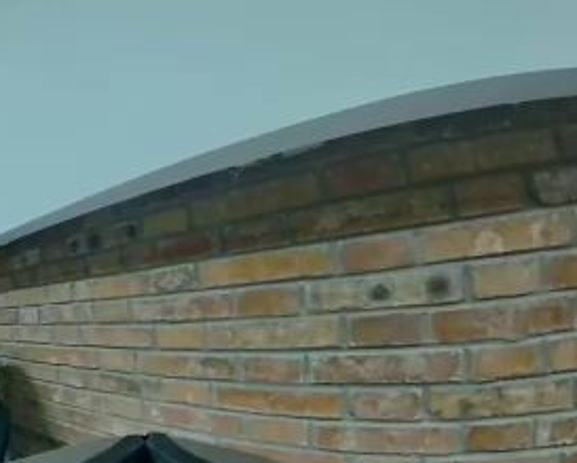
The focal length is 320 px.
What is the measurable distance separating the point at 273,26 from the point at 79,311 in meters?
0.719

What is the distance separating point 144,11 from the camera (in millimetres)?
466

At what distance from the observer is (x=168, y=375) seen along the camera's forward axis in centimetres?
57.9

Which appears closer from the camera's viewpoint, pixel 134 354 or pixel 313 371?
pixel 313 371

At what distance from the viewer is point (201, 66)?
43.7 centimetres

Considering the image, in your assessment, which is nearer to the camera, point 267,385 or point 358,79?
point 358,79

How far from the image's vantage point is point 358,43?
0.392 metres

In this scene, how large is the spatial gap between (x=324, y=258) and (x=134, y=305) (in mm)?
399

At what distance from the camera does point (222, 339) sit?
55.9cm

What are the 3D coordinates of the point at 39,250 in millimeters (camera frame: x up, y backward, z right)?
(-34, -694, -672)

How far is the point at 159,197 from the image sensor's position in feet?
1.989

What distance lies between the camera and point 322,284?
1.741 feet

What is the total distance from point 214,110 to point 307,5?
0.187 m

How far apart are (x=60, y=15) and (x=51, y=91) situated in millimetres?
192

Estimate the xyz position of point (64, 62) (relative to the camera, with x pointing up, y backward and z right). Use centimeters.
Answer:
(36.9, -50.9, -41.1)

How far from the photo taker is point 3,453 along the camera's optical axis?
0.458 metres

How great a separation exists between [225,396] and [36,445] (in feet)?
2.552

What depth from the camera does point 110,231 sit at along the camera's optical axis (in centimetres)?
63.2

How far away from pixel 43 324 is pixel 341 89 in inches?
35.14

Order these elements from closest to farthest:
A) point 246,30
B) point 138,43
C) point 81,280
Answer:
point 246,30 → point 138,43 → point 81,280

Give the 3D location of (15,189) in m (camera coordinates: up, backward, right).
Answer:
(0.120, -0.535, -0.584)

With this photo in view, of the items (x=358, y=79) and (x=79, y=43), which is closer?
(x=358, y=79)

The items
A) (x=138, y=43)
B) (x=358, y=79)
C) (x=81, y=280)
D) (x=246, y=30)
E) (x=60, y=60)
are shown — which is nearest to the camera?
(x=358, y=79)
